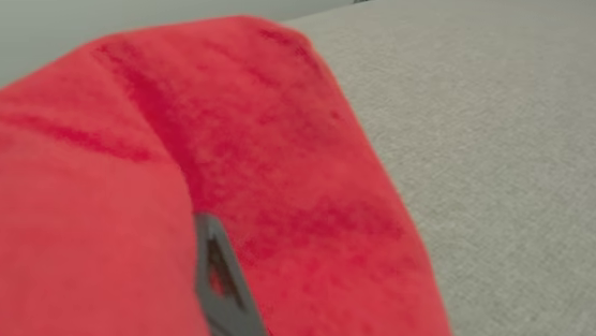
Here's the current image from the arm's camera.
<question>Depth reading at the spot at pixel [565, 39]? Use a full sentence.</question>
<answer>Relative to the camera, the spot at pixel [565, 39] sits at a depth of 524mm.</answer>
<question>Which is the more distant of the spot at pixel [496, 57] and the spot at pixel [414, 13]? Use a full sentence.</question>
<answer>Of the spot at pixel [496, 57] and the spot at pixel [414, 13], the more remote from the camera is the spot at pixel [414, 13].</answer>
<question>Depth reading at the spot at pixel [521, 25]? Answer in a sentence.</question>
<answer>The distance from the camera to the spot at pixel [521, 25] comes out to 538mm.</answer>
